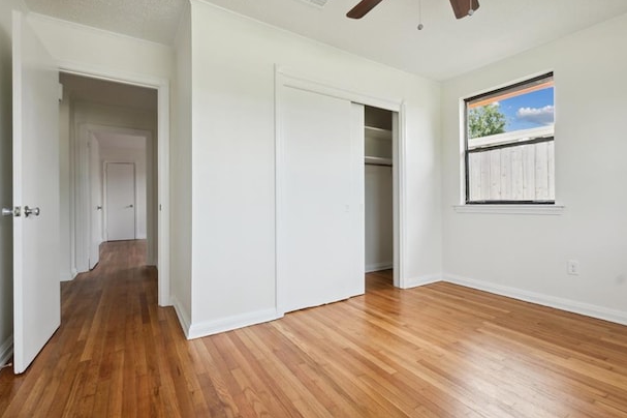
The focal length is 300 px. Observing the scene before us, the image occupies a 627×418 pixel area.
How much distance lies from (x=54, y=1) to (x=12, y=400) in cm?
259

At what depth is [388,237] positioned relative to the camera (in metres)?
4.44

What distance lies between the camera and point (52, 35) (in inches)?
94.5

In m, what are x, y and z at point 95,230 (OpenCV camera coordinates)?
(-3.53, 0.34, 4.84)

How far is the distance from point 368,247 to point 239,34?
299 centimetres

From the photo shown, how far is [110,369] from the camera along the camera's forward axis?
1724 millimetres

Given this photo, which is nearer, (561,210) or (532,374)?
(532,374)

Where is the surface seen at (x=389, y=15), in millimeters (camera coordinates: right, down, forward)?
(600, -1524, 2396)

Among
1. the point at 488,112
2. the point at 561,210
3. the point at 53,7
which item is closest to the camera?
the point at 53,7

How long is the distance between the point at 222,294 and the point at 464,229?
282 centimetres

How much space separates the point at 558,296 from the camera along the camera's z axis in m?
2.83

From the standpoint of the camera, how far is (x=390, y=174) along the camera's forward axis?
4.42 meters

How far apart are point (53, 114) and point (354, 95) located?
253 centimetres

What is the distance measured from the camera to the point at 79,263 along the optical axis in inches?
159

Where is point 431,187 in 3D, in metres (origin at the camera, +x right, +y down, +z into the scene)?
(1.44, -0.26, 3.73)

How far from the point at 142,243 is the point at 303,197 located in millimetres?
6272

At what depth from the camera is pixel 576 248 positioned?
2723 mm

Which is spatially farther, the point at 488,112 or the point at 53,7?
the point at 488,112

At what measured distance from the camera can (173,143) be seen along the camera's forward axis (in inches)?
111

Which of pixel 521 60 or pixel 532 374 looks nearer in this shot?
pixel 532 374

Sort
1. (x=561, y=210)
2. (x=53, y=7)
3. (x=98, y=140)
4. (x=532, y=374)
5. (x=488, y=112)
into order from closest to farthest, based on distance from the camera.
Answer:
(x=532, y=374) < (x=53, y=7) < (x=561, y=210) < (x=488, y=112) < (x=98, y=140)

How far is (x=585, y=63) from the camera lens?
2664 millimetres

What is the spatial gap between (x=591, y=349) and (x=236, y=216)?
8.50 feet
